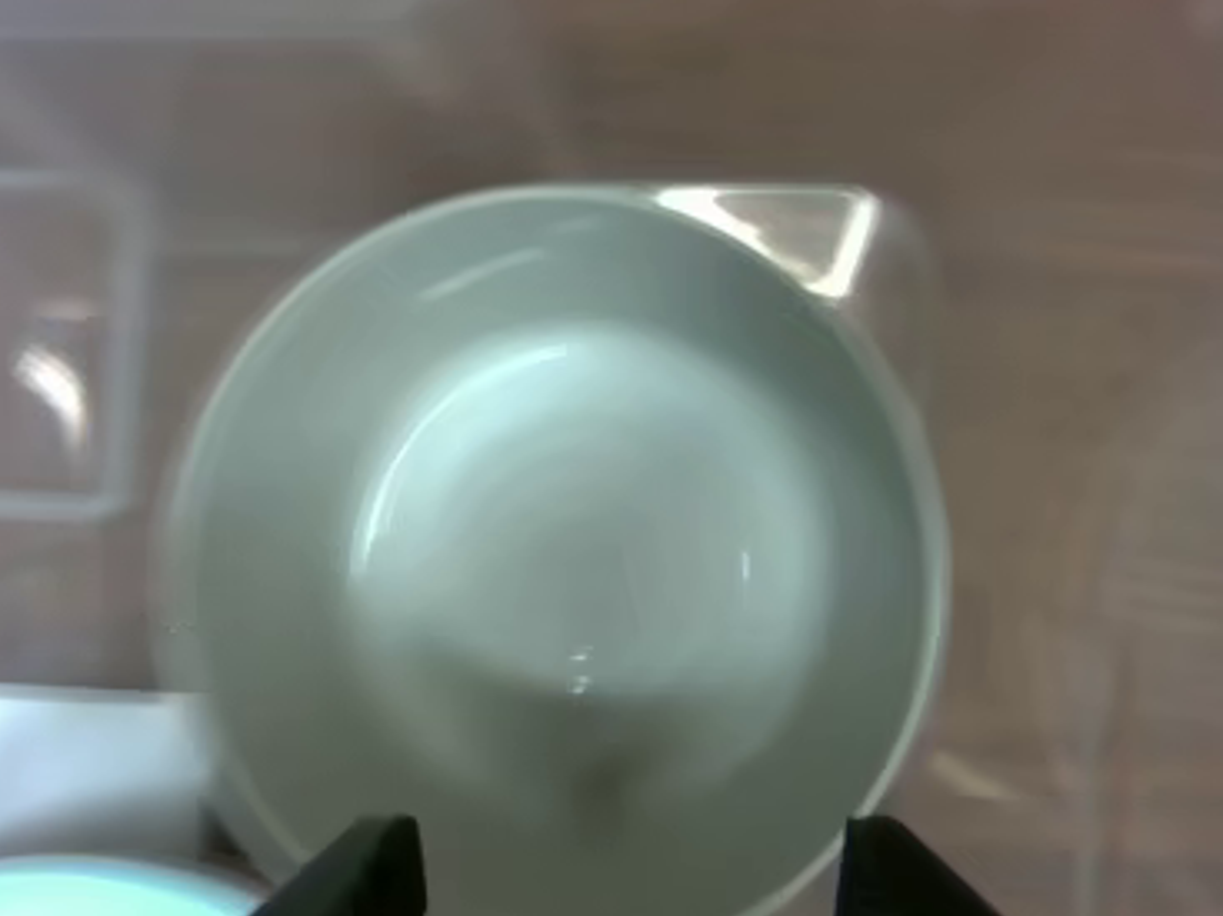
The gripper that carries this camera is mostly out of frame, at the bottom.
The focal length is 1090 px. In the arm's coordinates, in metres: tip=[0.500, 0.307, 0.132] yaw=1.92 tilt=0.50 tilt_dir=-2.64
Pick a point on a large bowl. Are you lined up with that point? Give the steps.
Large bowl: at (558, 537)
Spot straight below the gripper: (663, 698)
Error right in the picture: about -0.022 m
Error up in the picture: about 0.033 m
Picture right, in the arm's axes = (cos(yaw), sin(yaw)) = (cos(1.92), sin(1.92)) = (-0.342, 0.940)
Picture up, in the arm's axes = (-sin(yaw), cos(yaw)) = (-0.940, -0.342)
Move = error right * picture right + error up * picture up = -0.022 * (-0.342, 0.940) + 0.033 * (-0.940, -0.342) = (-0.023, -0.032) m
New position = tip + move = (0.500, 0.307) + (-0.023, -0.032) = (0.477, 0.275) m
Distance to move = sqrt((-0.023)^2 + (-0.032)^2) = 0.039 m
Lined up (within 0.02 m)? 0.039 >= 0.02, so no
